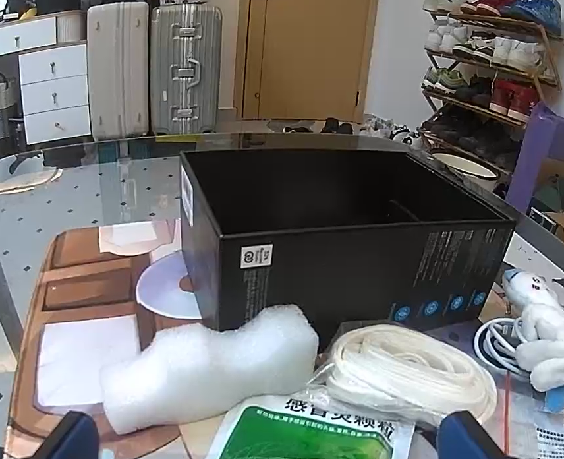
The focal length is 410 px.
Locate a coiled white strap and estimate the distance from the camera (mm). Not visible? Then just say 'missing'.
x=411, y=373, 167 millimetres
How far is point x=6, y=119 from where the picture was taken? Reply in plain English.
The camera is separated from point x=6, y=119 by 1667 millimetres.
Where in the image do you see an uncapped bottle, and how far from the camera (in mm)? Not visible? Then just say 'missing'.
missing
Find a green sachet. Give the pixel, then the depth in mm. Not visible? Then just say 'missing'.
x=312, y=452, 137 millimetres
